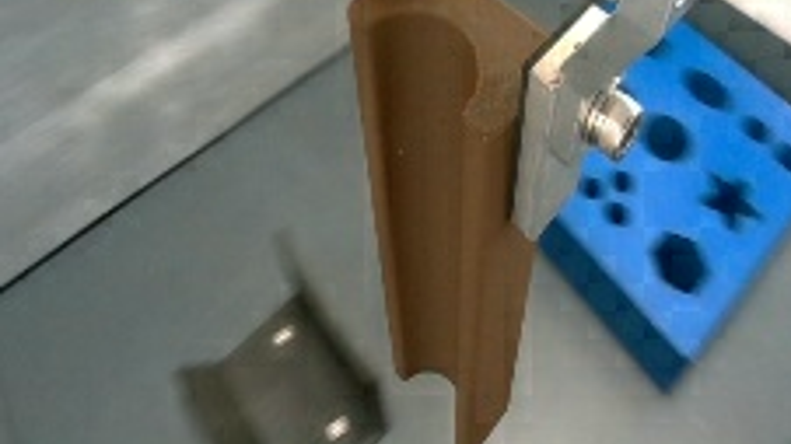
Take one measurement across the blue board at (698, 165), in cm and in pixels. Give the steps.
Actual size ≈ 22.8 cm
Edge pixels: (596, 305), (758, 85)
Size in the image = √((758 - 596)² + (305 - 85)²) = 273 px
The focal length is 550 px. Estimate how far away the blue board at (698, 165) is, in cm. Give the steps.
Distance from the camera = focal length · actual size / size in the image = 550 · 22.8 / 273 = 45.9 cm
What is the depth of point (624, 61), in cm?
10.5
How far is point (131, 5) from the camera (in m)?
0.504
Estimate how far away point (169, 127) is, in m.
0.519
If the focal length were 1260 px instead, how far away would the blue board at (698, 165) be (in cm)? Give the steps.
Distance from the camera = focal length · actual size / size in the image = 1260 · 22.8 / 273 = 105.2 cm
